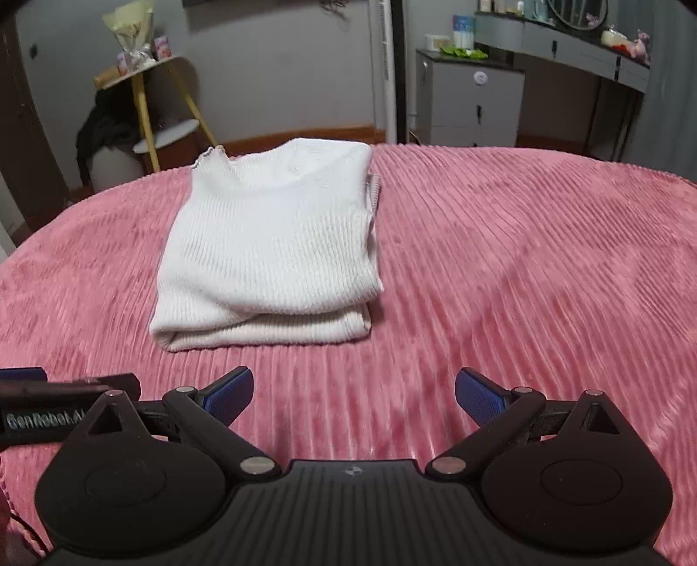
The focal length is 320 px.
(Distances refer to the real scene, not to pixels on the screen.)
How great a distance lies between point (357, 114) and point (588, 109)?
4.531 feet

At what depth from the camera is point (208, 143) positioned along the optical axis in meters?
1.623

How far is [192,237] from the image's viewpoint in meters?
0.234

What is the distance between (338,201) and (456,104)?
3.902 ft

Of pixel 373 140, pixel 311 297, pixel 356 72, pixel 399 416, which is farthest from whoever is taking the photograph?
pixel 373 140

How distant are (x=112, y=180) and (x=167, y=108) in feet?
1.666

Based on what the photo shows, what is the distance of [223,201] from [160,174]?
0.263m

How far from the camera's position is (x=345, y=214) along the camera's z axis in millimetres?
208

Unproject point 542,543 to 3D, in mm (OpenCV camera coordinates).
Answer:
(30, 40, 34)

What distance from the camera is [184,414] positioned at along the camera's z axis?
72mm

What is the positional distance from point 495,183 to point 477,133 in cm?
106.9

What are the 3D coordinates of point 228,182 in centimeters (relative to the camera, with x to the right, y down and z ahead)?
(-13.1, -11.7, 30.8)

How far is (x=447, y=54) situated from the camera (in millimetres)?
1051

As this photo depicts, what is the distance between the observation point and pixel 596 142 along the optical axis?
1.401 metres

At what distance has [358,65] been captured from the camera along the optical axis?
1.357 m

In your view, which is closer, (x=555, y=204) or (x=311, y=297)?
(x=311, y=297)

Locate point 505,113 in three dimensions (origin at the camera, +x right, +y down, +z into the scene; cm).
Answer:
(63.0, -75.2, 110.0)

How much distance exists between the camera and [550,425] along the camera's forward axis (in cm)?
7.7

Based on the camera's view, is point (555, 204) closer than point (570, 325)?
No

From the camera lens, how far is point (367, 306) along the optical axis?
229mm

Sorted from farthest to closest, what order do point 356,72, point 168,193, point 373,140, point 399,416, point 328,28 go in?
point 373,140
point 356,72
point 328,28
point 168,193
point 399,416

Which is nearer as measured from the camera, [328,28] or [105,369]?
[105,369]

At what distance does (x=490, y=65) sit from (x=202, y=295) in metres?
1.333
